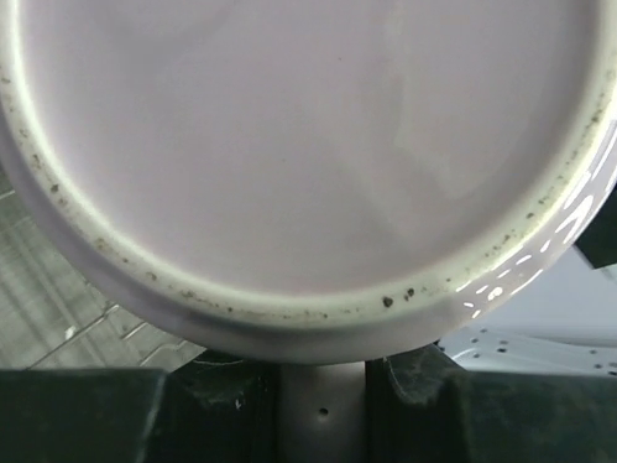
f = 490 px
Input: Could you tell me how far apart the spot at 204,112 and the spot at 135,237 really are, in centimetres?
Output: 2.2 cm
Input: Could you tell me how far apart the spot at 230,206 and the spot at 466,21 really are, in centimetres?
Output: 4.4 cm
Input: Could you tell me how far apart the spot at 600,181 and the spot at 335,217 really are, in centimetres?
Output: 4.0 cm
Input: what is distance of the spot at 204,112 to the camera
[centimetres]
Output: 7.5 cm
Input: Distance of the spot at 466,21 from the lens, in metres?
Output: 0.067 m
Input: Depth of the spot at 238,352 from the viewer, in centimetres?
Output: 7.4 cm
